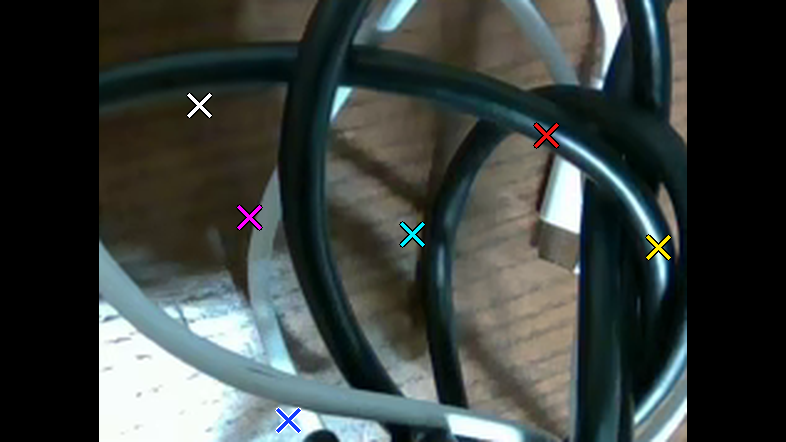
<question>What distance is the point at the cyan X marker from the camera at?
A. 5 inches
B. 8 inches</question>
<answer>A</answer>
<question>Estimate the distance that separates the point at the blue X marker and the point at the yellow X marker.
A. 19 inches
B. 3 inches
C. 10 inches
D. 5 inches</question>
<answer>B</answer>
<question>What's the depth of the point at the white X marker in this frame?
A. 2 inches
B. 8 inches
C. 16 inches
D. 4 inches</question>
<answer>D</answer>
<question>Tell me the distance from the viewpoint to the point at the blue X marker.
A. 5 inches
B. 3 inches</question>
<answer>A</answer>
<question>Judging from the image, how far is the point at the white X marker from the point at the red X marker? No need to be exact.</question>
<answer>2 inches</answer>
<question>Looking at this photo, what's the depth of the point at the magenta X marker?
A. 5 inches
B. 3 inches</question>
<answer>A</answer>
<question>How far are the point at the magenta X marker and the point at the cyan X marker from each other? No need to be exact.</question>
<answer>1 inch</answer>
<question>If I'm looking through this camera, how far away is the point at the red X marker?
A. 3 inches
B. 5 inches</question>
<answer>A</answer>
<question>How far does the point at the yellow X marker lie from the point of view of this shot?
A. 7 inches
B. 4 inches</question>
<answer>B</answer>
